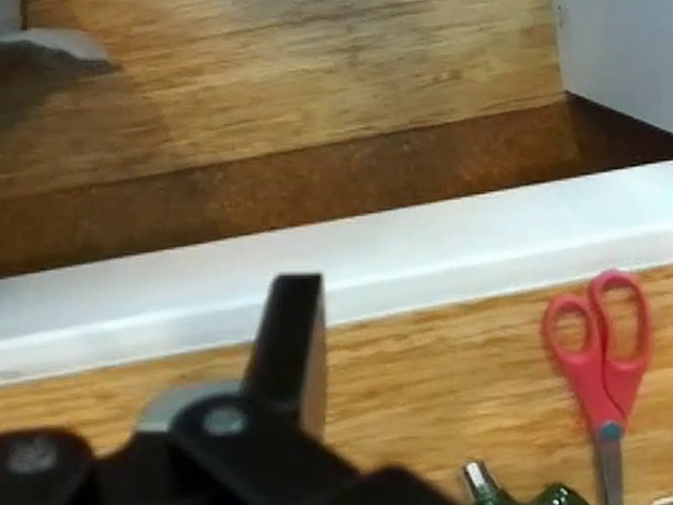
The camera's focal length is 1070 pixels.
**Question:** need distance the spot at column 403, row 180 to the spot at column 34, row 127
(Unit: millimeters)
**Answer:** 434 mm

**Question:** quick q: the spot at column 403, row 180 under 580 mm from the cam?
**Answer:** no

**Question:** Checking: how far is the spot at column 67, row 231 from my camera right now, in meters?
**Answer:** 1.290 m

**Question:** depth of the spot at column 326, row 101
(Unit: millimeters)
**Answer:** 1261 mm

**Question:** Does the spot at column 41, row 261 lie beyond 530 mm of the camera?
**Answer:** yes

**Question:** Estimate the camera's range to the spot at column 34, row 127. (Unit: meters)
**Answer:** 1.261 m

